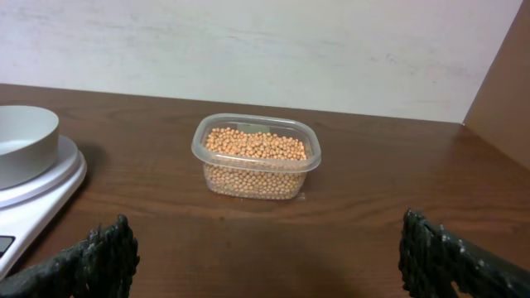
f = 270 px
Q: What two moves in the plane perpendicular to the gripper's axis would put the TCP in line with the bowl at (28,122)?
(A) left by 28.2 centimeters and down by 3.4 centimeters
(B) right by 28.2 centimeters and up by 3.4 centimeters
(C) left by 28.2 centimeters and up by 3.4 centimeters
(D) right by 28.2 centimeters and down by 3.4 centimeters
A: (A) left by 28.2 centimeters and down by 3.4 centimeters
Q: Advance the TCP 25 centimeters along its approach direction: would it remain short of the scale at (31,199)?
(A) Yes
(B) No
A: (B) No
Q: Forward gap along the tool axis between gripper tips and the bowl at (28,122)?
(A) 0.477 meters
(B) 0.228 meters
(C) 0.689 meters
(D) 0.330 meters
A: (B) 0.228 meters
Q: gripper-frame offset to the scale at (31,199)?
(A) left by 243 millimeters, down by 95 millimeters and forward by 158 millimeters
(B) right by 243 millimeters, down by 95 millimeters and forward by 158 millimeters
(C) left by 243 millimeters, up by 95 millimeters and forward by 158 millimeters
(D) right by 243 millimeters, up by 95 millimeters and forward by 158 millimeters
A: (A) left by 243 millimeters, down by 95 millimeters and forward by 158 millimeters
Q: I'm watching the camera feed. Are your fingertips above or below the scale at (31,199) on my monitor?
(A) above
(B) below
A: (B) below
